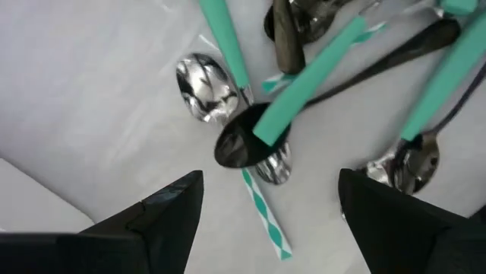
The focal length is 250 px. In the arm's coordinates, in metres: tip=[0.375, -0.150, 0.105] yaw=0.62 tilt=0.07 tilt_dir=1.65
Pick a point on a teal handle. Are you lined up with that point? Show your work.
Teal handle: at (282, 110)
Spot straight below the gripper: (255, 134)
Offset right in the picture: about 0.020 m
Offset up in the picture: about 0.018 m
Picture right, in the arm's axes = (cos(yaw), sin(yaw)) = (cos(0.62), sin(0.62)) = (0.814, 0.581)
Picture up, in the arm's axes = (-sin(yaw), cos(yaw)) = (-0.581, 0.814)
Move = offset right * picture right + offset up * picture up = 0.020 * (0.814, 0.581) + 0.018 * (-0.581, 0.814) = (0.006, 0.026) m
Goal = tip + move = (0.375, -0.150) + (0.006, 0.026) = (0.381, -0.124) m
Distance to move = sqrt(0.006^2 + 0.026^2) = 0.027 m
Lined up (within 0.02 m)? 0.027 >= 0.02, so no
